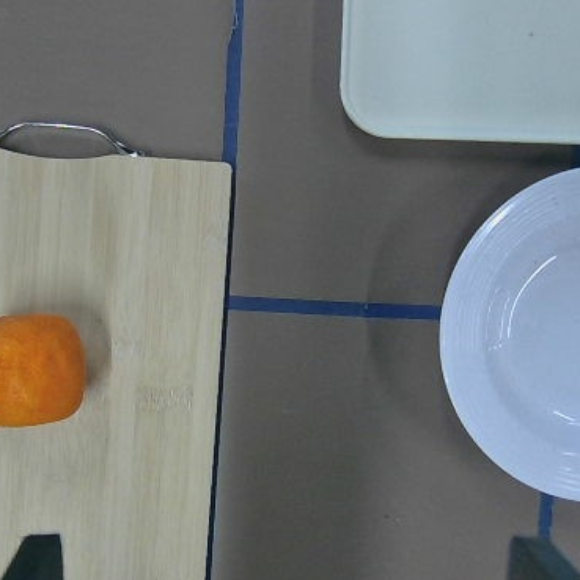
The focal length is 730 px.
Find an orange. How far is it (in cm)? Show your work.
Position in the image: (29, 371)
Endpoints: (25, 315), (31, 425)
Span in the image = sqrt((31 - 25)**2 + (425 - 315)**2) = 110 px
Actual span ~ 6.9 cm
Depth = focal length * actual span / span in the image = 730 * 6.9 / 110 = 45.8 cm
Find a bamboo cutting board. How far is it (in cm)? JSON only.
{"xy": [109, 242], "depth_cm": 50.3}
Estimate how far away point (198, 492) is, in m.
0.515
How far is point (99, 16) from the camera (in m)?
0.495
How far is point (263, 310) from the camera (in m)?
0.511
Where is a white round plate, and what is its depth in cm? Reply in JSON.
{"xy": [574, 321], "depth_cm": 50.7}
